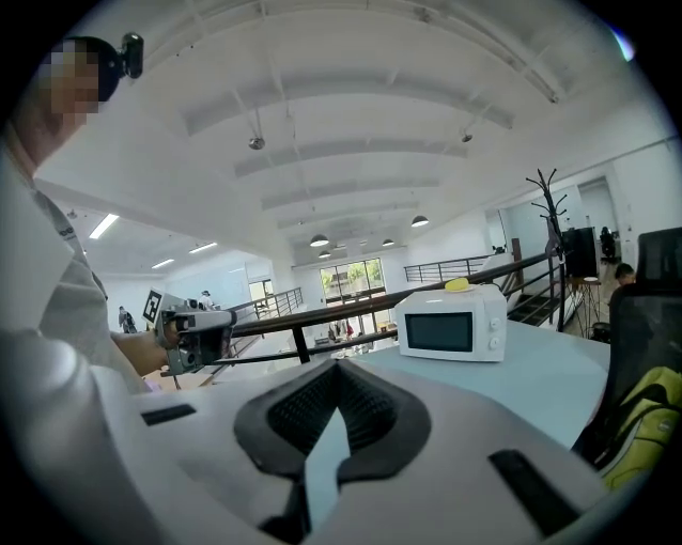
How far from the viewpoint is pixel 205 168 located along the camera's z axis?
207.3cm

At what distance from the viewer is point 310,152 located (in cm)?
273.1

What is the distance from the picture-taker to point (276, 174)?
307.2cm

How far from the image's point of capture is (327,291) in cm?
718.7

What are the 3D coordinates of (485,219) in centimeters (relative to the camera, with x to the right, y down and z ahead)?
(380.7, -141.8, 333.2)

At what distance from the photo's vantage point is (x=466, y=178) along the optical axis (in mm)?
3439

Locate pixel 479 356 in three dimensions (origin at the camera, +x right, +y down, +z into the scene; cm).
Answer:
(50.2, 30.0, 43.8)

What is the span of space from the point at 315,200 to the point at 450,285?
4.471 meters

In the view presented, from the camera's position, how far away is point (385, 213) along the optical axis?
5.689 meters

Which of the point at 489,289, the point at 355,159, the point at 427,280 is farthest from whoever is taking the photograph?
the point at 427,280

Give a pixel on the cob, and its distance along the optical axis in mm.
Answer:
(458, 284), 632 mm

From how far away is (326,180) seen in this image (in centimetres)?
371.2

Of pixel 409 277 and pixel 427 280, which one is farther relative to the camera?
pixel 409 277

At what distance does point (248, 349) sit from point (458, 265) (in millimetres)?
6120

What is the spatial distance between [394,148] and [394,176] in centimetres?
118.2

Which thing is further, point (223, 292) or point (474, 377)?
point (223, 292)

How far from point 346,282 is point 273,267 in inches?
132.60

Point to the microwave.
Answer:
(451, 324)

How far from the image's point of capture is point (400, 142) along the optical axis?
2.809 meters
